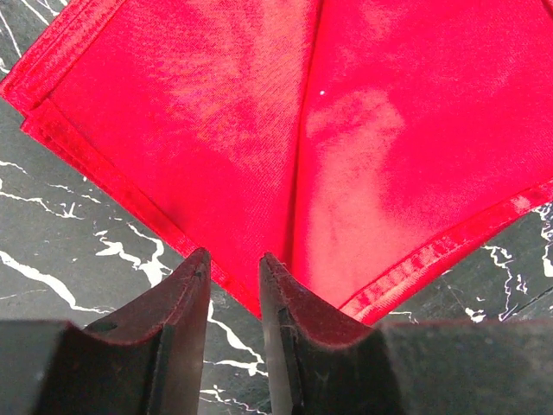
Q: need to line the fingers up with the cloth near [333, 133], which way, left or right?
A: right
Q: gripper pushed 28 millimetres where it points... still short of the cloth?
A: yes
